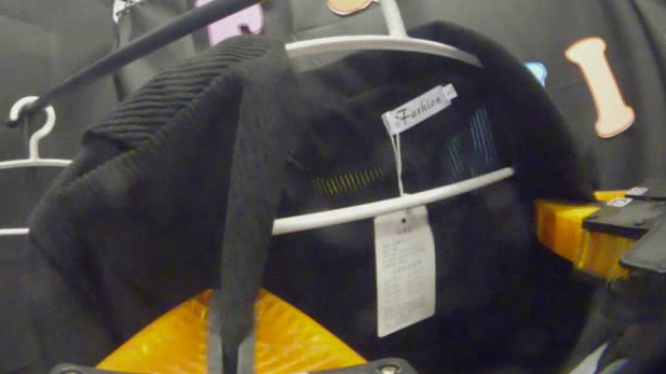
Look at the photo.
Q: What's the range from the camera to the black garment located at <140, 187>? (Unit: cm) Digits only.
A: 12.6
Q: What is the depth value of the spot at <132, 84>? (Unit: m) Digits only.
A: 0.979
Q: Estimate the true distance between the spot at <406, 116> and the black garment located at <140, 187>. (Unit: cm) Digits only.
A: 17.4
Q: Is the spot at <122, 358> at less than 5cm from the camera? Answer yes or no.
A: No.
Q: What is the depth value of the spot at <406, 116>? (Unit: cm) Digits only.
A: 22.9
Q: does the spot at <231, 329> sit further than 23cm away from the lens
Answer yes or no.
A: No.
